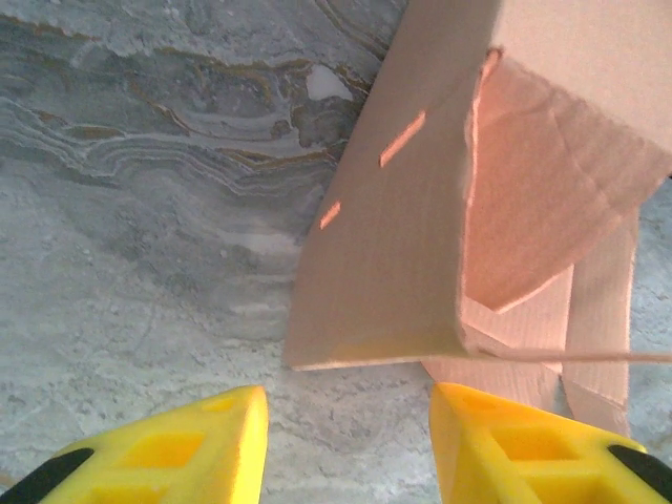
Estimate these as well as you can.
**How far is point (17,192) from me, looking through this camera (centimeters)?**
Roughly 12.0 centimeters.

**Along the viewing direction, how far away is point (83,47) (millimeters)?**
139 millimeters or so.

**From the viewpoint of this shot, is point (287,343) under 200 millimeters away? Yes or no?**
Yes.

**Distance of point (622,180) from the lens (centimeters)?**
7.2 centimeters.

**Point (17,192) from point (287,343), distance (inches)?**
My estimate is 3.7 inches.

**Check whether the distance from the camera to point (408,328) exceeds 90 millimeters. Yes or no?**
No.

